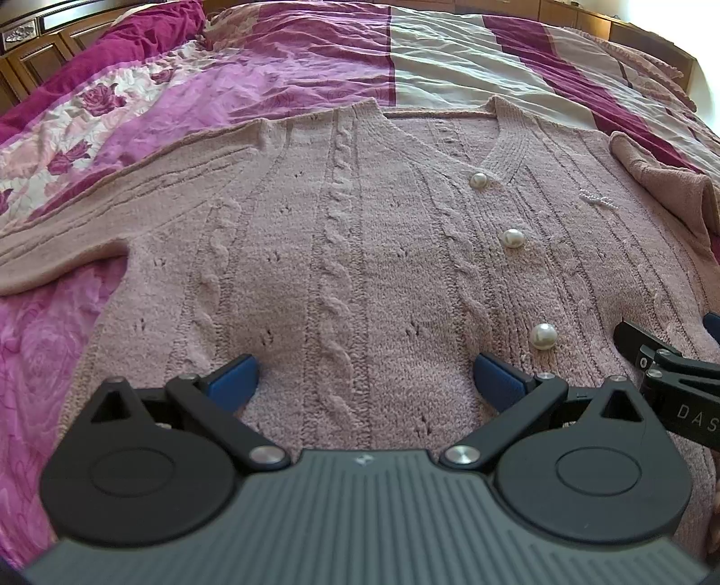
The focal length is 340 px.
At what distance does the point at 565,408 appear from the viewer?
75 mm

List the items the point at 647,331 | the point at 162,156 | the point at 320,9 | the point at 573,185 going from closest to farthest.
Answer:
the point at 647,331
the point at 573,185
the point at 162,156
the point at 320,9

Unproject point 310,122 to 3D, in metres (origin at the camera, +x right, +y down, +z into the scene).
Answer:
(-0.056, -0.158, 0.315)

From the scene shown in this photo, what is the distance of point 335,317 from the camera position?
0.155 metres

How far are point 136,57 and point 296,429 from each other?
990 millimetres

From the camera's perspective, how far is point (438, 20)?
70.0 centimetres

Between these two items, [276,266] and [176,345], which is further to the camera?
[276,266]

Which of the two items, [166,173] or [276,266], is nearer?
[276,266]

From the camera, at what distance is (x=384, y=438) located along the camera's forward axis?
4.54 inches

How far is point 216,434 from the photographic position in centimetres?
6.2

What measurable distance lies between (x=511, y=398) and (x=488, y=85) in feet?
1.510

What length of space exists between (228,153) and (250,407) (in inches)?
9.49

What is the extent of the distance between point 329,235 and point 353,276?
0.035 m

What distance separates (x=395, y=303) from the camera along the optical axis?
0.161 metres

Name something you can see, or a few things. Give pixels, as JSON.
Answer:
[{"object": "dusty-pink cable-knit cardigan", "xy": [360, 234]}]

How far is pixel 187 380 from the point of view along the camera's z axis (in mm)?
85

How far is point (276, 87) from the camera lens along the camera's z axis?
421mm

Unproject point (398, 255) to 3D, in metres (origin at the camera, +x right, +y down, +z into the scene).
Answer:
(0.018, -0.011, 0.183)
